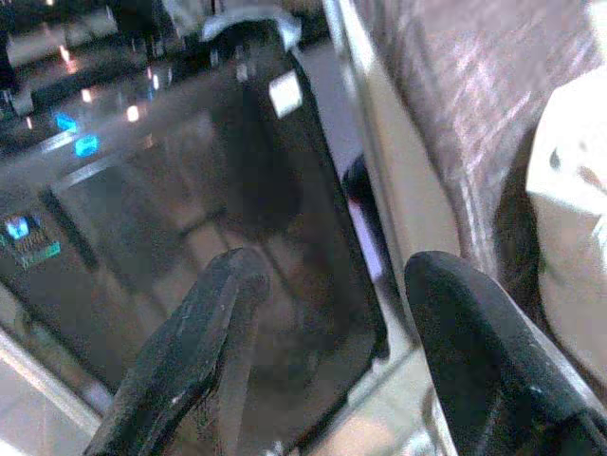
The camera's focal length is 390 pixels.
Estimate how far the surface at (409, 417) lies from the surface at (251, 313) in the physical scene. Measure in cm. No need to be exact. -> Straight line: 91 cm.
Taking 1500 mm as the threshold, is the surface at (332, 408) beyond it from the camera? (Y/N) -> N
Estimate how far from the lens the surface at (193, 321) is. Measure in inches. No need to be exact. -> It's 3 in away.
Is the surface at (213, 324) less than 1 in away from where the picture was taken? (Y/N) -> N
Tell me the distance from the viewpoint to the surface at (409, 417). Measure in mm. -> It's roughly 859 mm from the lens.
